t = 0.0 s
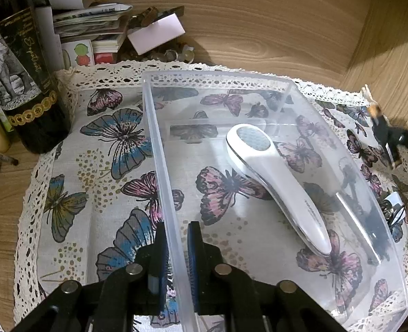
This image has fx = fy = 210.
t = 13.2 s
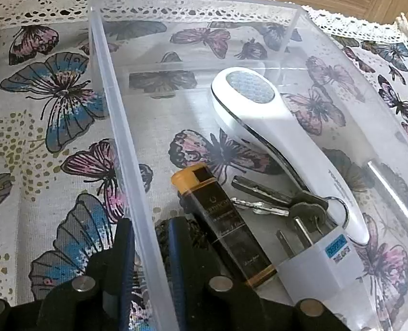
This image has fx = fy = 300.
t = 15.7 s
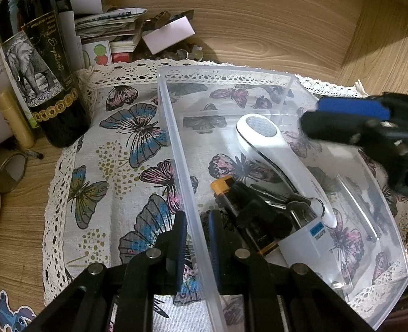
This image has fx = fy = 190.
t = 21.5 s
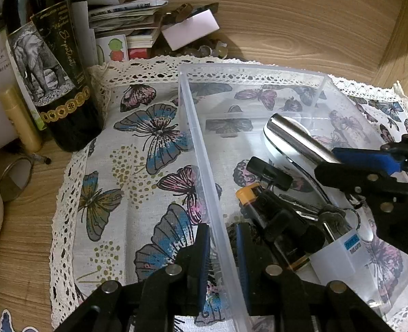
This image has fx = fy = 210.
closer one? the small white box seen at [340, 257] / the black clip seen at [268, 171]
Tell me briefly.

Going with the small white box.

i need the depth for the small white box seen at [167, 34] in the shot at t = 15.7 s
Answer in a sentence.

I'd estimate 222 mm.

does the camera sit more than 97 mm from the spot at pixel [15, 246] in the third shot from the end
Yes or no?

Yes

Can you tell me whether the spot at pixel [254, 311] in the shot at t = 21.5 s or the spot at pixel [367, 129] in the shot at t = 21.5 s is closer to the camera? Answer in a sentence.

I'd say the spot at pixel [254, 311] in the shot at t = 21.5 s.

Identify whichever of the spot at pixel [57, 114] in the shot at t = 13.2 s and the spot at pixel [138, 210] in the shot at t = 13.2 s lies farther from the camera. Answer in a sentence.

The spot at pixel [57, 114] in the shot at t = 13.2 s is the farther one.

